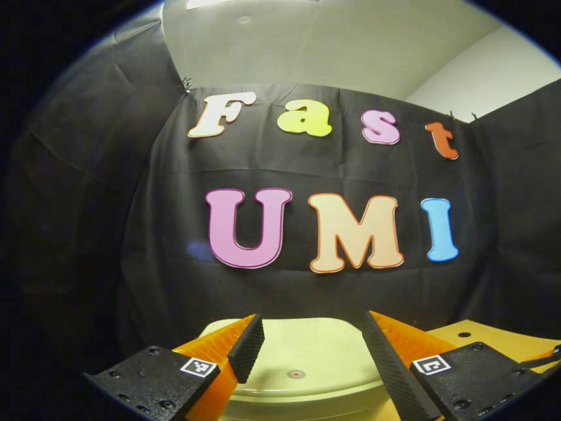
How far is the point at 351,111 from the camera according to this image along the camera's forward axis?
32.04 inches

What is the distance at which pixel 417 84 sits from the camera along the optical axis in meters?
1.278

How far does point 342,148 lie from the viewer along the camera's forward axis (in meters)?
0.746

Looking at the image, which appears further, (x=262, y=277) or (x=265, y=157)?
(x=265, y=157)

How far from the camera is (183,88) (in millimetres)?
843

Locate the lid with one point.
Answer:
(301, 362)

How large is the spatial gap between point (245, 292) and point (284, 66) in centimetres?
193.8

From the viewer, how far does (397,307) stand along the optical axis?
0.582 metres

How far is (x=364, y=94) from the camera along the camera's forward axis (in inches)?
33.44

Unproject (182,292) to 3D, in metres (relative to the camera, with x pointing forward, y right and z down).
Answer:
(0.623, -0.352, 0.310)

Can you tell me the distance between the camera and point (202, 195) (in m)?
0.695

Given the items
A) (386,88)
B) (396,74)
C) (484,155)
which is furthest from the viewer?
(386,88)

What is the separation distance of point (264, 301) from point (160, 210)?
0.519 metres

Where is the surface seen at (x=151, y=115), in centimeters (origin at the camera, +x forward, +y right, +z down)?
(68.9, -57.3, -46.7)

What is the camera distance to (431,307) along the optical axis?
1.870ft

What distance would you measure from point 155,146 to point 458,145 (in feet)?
4.675

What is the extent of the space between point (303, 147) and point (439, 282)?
79.8 cm

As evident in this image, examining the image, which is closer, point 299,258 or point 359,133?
point 299,258
